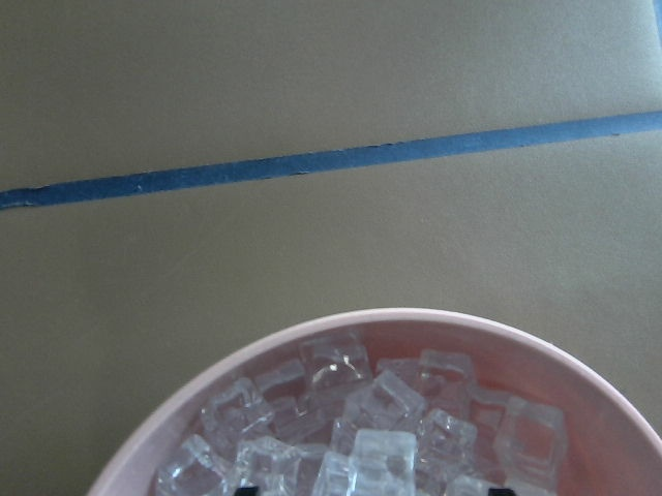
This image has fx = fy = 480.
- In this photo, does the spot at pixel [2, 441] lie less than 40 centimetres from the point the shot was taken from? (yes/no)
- yes
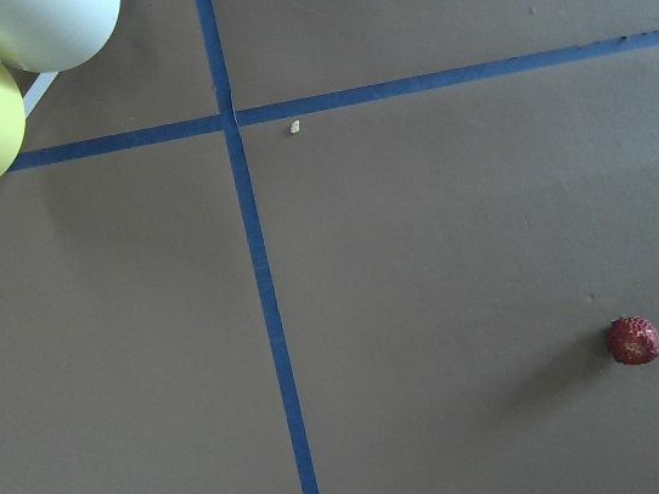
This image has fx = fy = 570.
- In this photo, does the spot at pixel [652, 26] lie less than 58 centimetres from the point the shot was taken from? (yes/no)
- yes
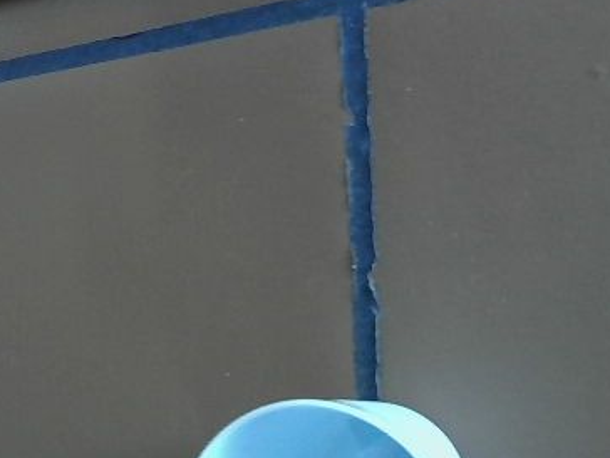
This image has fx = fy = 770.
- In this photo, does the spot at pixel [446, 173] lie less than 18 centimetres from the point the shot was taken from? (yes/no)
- no
